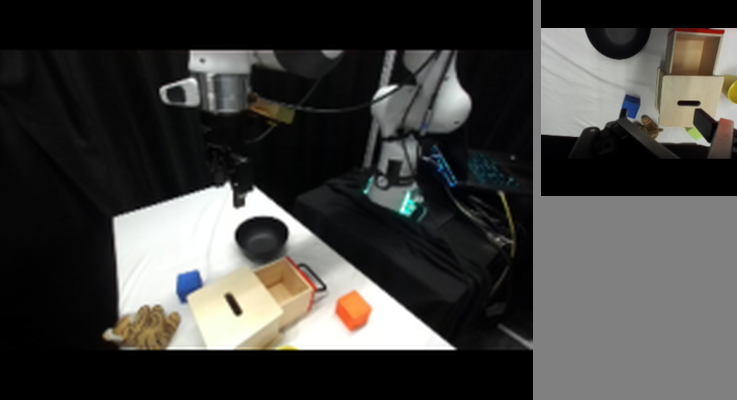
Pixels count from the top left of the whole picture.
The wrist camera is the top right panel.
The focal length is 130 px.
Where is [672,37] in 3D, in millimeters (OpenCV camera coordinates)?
(85, -156, 322)

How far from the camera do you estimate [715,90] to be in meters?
0.331

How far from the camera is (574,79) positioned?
0.441 metres

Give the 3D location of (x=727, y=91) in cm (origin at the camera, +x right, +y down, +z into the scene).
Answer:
(25.8, -1.8, 37.5)

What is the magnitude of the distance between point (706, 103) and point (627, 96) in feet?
0.802

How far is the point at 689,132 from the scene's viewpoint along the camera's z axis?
0.472 meters

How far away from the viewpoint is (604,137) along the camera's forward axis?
10.2 cm

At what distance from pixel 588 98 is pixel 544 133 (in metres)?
0.274

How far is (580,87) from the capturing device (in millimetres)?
452

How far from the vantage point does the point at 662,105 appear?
0.350 meters

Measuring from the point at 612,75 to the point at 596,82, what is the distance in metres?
0.064

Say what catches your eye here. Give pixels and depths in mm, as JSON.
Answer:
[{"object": "drawer", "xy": [695, 55], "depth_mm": 393}, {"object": "box", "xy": [687, 93], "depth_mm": 335}]

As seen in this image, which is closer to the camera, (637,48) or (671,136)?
(637,48)

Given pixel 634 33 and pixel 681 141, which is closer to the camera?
pixel 634 33

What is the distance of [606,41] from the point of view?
38.1 cm

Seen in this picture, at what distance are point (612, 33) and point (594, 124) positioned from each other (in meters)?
0.351

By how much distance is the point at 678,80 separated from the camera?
1.054 ft

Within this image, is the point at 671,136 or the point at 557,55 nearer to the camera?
the point at 557,55
